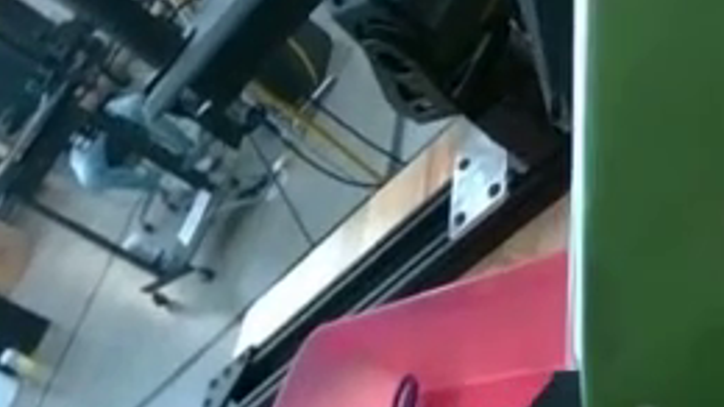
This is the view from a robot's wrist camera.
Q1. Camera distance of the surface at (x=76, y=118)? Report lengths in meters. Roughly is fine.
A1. 4.30 m.

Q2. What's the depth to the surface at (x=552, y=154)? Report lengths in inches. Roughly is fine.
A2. About 20 in.

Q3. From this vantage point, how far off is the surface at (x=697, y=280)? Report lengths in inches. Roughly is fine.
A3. Maybe 3 in.

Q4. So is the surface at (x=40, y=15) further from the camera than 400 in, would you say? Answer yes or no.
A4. no

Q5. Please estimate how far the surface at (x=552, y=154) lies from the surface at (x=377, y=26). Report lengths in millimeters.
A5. Roughly 127 mm in a straight line.

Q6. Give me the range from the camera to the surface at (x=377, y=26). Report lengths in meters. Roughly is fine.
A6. 0.44 m or so.

